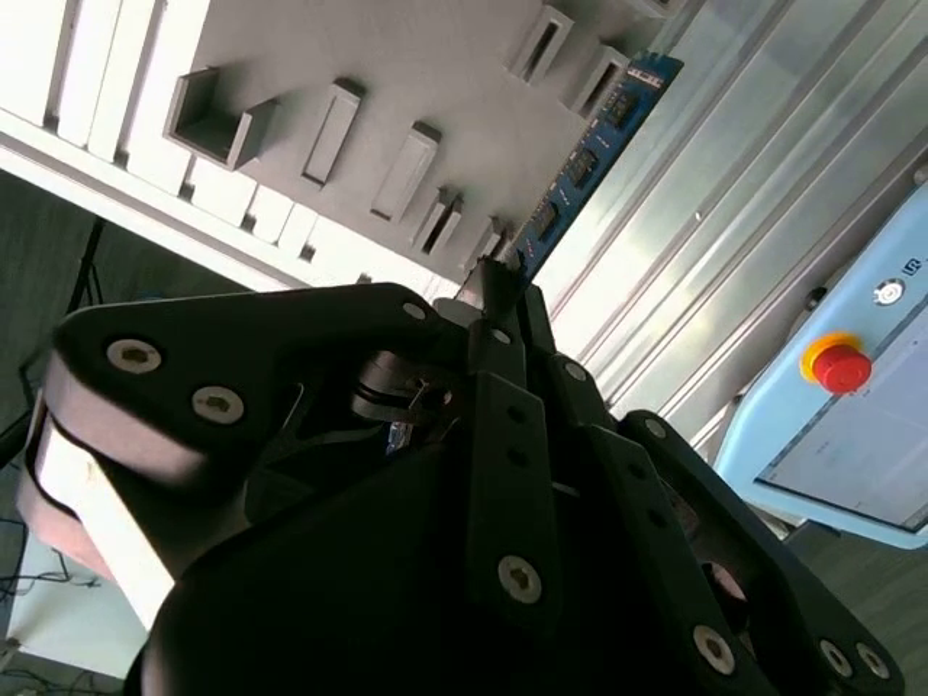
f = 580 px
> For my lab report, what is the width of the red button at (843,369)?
2.9 centimetres
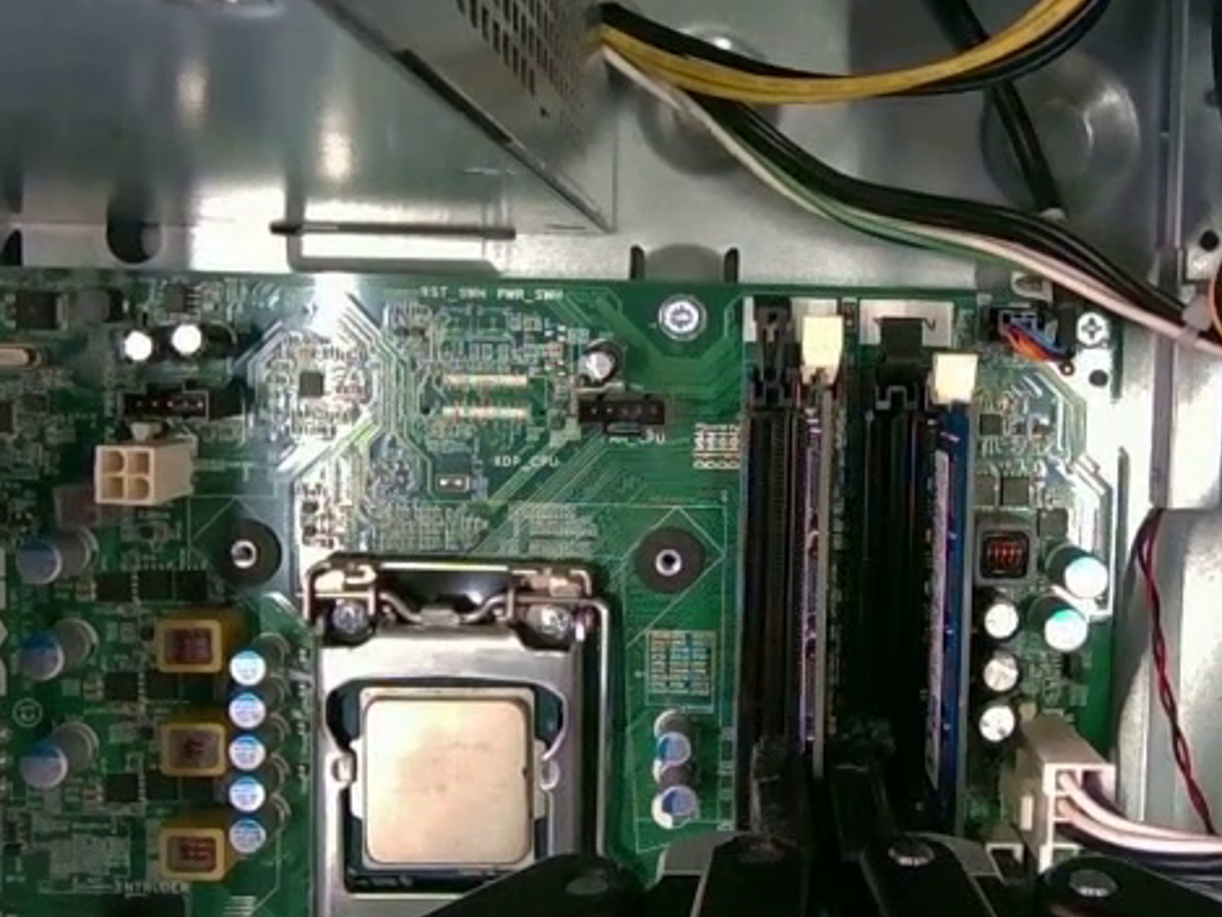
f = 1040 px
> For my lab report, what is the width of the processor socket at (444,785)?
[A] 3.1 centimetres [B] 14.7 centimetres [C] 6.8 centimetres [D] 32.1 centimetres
[A] 3.1 centimetres
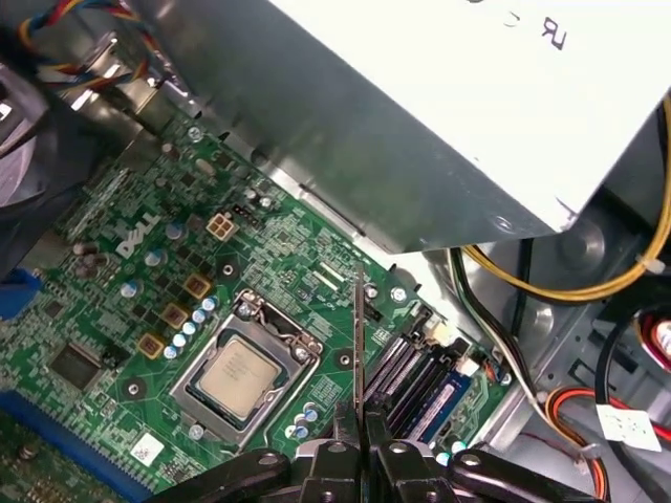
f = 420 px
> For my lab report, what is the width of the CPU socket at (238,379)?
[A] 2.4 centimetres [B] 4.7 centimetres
[B] 4.7 centimetres
